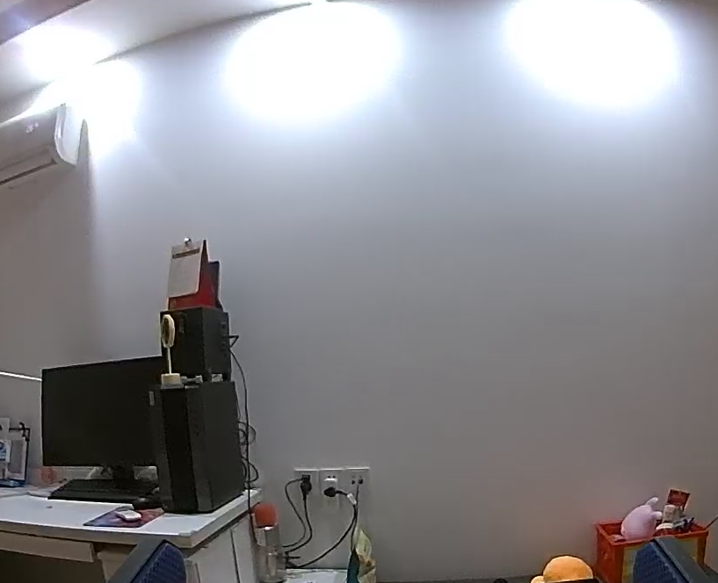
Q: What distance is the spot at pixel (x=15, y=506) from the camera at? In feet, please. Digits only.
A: 4.7
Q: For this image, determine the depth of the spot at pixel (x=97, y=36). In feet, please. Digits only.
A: 6.3
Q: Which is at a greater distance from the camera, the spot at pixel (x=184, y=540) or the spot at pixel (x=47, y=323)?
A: spot at pixel (x=47, y=323)
